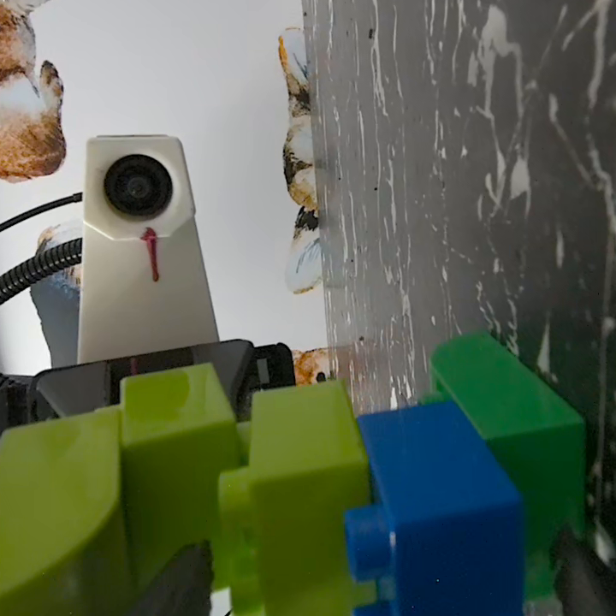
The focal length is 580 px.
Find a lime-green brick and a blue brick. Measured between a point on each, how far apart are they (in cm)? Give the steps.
Lime-green brick: at (305, 476), depth ≈ 9.1 cm
Blue brick: at (437, 541), depth ≈ 8.0 cm
Difference in the image plane ≈ 2.0 cm
Depth difference = 9.1 − 8.0 = 1.1 cm
Straight-line distance = √(difference in the image plane² + depth difference²) = √(2.0² + 1.1²) = 2.3 cm
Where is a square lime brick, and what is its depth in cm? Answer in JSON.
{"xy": [180, 441], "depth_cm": 9.8}
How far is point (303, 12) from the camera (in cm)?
60.6
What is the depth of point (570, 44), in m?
0.09
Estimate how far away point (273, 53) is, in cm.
66.6
